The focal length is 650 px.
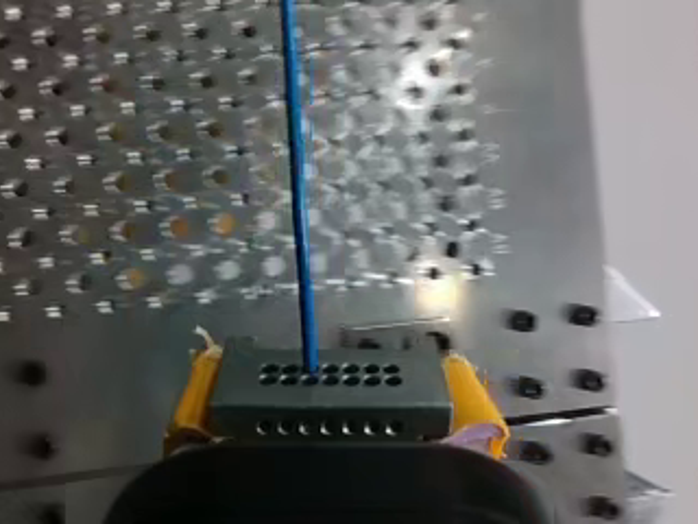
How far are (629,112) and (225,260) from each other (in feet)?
0.688

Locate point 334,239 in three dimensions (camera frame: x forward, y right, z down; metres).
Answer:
(0.285, -0.006, -0.010)

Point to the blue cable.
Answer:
[295,186]

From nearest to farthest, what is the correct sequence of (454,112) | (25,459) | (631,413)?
(25,459)
(454,112)
(631,413)

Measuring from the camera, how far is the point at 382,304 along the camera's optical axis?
0.289 m

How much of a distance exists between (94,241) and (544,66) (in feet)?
0.692

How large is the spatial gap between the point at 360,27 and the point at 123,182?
12.1cm

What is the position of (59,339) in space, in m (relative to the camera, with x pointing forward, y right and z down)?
(0.265, -0.119, 0.032)

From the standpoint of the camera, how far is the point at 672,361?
34.4cm

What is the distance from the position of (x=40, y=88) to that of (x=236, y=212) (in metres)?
0.093

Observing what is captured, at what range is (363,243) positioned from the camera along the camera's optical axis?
0.288m

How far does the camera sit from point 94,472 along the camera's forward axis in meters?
0.267

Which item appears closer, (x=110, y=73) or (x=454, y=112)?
(x=110, y=73)

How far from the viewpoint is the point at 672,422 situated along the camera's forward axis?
1.139 feet

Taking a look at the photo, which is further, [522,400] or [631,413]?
[631,413]

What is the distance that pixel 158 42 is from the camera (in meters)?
0.272

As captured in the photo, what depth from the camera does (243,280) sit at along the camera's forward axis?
0.913ft

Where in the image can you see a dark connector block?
[330,391]

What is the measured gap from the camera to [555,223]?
0.303 meters
